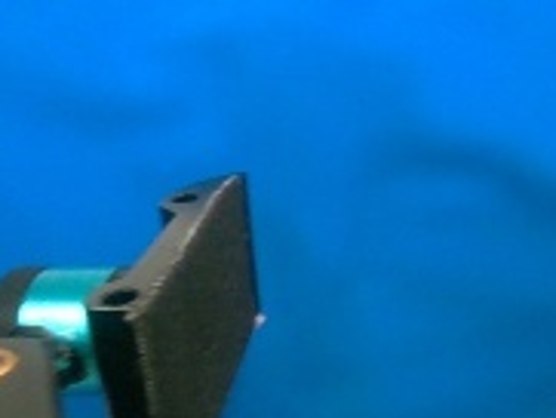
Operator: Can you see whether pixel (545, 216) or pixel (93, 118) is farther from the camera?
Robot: Pixel (93, 118).
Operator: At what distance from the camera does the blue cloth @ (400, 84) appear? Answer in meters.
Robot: About 0.171 metres.
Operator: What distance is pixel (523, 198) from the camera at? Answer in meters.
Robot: About 0.156 metres.
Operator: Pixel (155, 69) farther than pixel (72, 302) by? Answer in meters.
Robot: About 0.101 metres.
